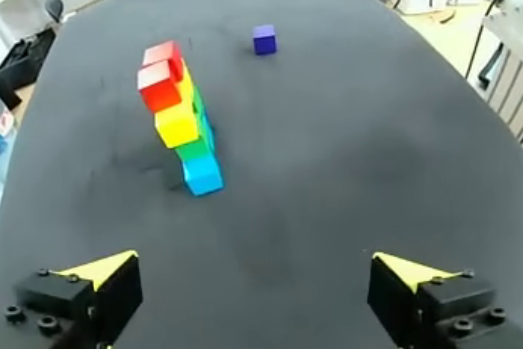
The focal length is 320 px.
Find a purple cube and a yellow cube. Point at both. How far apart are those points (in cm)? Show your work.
Purple cube: at (263, 35), depth ≈ 42.4 cm
Yellow cube: at (176, 123), depth ≈ 26.5 cm
Difference across the image ≈ 15.4 cm
Depth difference = 42.4 - 26.5 = 15.9 cm
Distance = √(difference across the image² + depth difference²) = √(15.4² + 15.9²) = 22.1 cm
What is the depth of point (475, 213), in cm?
24.7
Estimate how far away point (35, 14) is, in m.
2.607
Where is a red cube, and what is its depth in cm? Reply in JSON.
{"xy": [156, 80], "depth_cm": 25.5}
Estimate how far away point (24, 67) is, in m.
1.980
